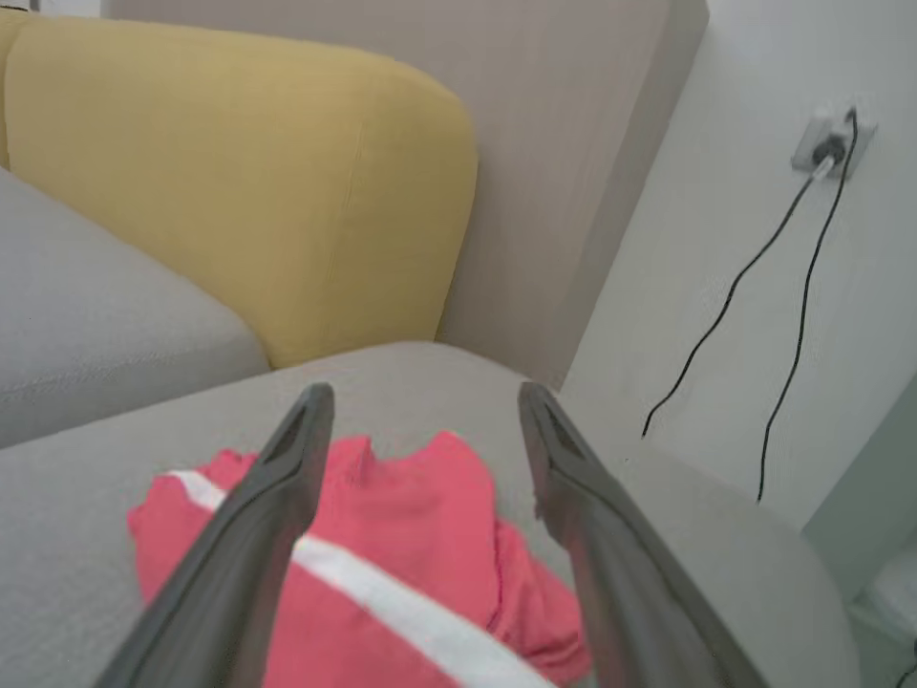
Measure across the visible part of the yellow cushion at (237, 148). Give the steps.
Physical size ≈ 35.3 cm
Edges: (218, 298), (253, 36)
Size in the image = √((253 - 218)² + (298 - 36)²) = 264 px
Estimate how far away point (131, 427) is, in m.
0.323
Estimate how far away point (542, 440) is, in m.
0.090
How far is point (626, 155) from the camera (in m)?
0.631
